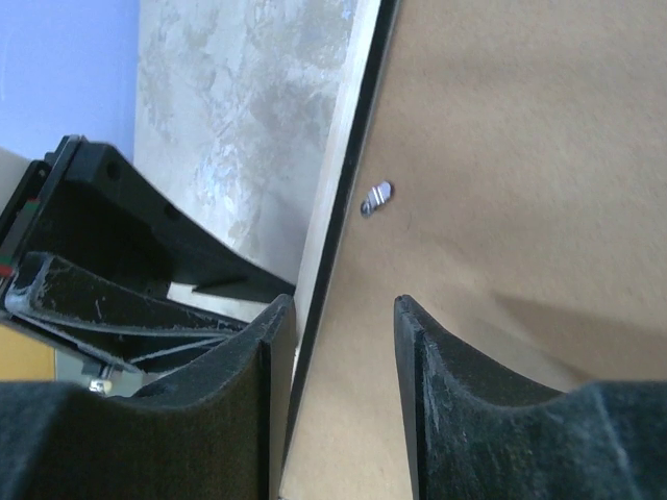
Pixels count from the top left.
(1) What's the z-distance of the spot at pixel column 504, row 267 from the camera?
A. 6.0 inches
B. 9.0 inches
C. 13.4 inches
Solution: A
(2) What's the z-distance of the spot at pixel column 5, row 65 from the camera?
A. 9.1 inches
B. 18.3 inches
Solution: B
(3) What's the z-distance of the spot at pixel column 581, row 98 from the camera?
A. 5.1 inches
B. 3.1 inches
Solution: A
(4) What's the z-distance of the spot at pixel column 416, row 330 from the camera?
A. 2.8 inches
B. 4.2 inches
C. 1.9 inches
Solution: B
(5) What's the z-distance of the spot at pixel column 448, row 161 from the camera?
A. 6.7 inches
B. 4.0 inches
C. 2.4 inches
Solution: A
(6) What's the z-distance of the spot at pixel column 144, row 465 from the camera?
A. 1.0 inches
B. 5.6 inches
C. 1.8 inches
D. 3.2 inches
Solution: C
